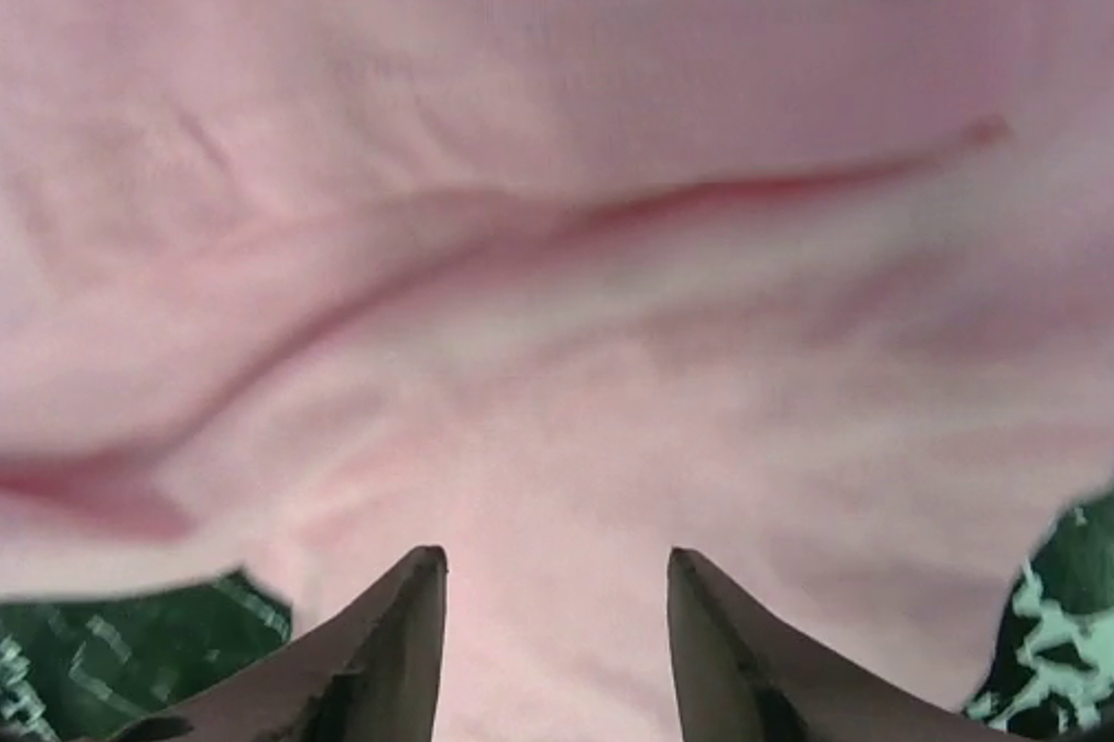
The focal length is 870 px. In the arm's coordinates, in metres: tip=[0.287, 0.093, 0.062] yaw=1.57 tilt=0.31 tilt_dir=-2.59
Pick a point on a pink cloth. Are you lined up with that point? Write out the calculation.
Pink cloth: at (558, 249)
Where the gripper would land: (592, 423)
Gap right in the image ~ -0.006 m
Gap up in the image ~ 0.041 m
Image right, in the arm's axes = (cos(yaw), sin(yaw)) = (cos(1.57), sin(1.57)) = (0.001, 1.000)
Image up, in the arm's axes = (-sin(yaw), cos(yaw)) = (-1.000, 0.001)
Move = gap right * image right + gap up * image up = -0.006 * (0.001, 1.000) + 0.041 * (-1.000, 0.001) = (-0.041, -0.006) m
Goal = tip + move = (0.287, 0.093) + (-0.041, -0.006) = (0.246, 0.087) m
Length of the move = sqrt((-0.041)**2 + (-0.006)**2) = 0.041 m
Lined up (within 0.02 m)? 0.041 >= 0.02, so no
